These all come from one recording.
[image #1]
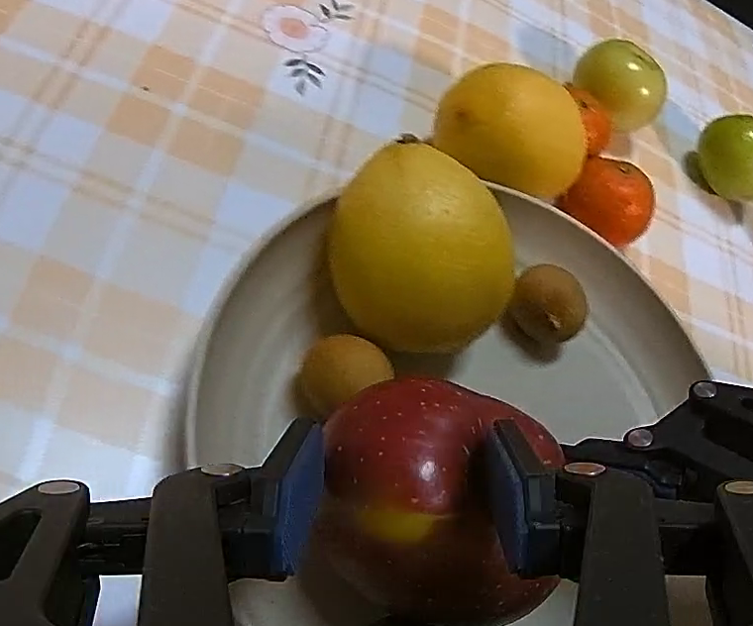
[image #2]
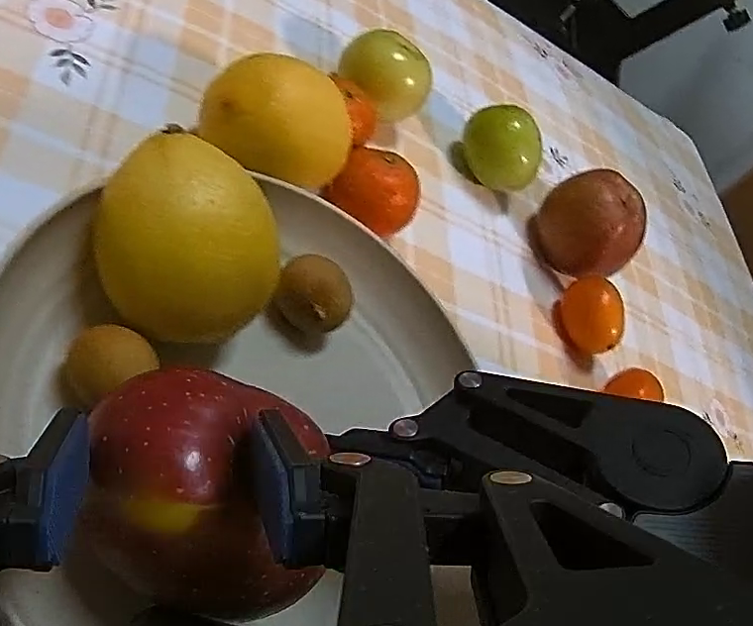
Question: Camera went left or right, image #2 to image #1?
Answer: Left.

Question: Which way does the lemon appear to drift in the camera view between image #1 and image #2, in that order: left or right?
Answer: Left.

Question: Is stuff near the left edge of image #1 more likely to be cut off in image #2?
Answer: Yes.

